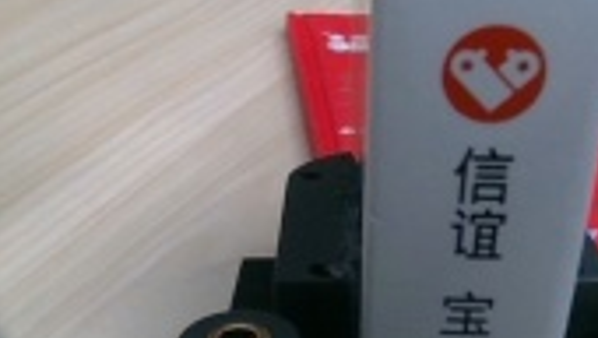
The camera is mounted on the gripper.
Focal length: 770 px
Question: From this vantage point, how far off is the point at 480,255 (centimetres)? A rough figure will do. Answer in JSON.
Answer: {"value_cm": 6}

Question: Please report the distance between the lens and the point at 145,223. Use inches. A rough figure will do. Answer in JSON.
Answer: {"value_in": 11}

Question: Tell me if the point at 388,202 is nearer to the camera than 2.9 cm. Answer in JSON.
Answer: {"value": false}

